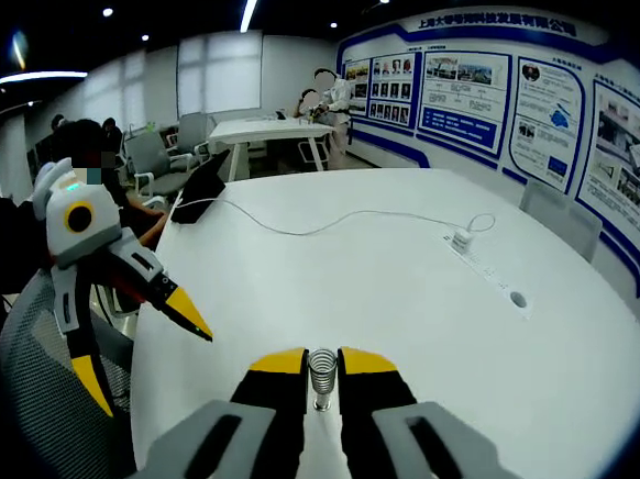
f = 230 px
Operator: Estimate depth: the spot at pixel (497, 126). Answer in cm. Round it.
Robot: ~148 cm
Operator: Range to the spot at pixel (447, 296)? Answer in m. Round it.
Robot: ~0.32 m
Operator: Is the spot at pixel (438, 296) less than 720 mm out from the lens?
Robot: Yes
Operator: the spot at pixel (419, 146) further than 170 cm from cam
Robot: Yes
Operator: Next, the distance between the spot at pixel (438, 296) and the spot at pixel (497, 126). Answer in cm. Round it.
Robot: ~218 cm
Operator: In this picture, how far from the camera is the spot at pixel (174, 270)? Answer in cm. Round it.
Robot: ~34 cm
